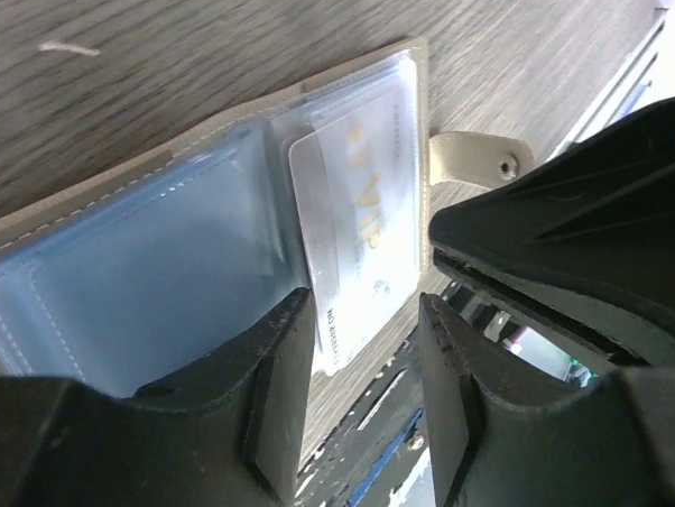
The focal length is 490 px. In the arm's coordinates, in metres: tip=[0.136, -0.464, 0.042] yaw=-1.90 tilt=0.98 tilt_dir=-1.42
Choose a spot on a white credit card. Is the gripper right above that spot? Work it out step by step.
White credit card: at (353, 159)
Where the gripper would land: (330, 284)
Error right in the image ≈ 0.014 m
Error up in the image ≈ 0.037 m
Image right, in the arm's axes = (cos(yaw), sin(yaw)) = (cos(-1.90), sin(-1.90)) = (-0.323, -0.946)
Image up, in the arm's axes = (-sin(yaw), cos(yaw)) = (0.946, -0.323)
Move = error right × image right + error up × image up = 0.014 × (-0.323, -0.946) + 0.037 × (0.946, -0.323) = (0.030, -0.025) m
Target = tip + move = (0.136, -0.464) + (0.030, -0.025) = (0.166, -0.489) m
Length of the move = √(0.030² + (-0.025)²) = 0.039 m
Lined up (within 0.02 m)? 0.039 ≥ 0.02, so no
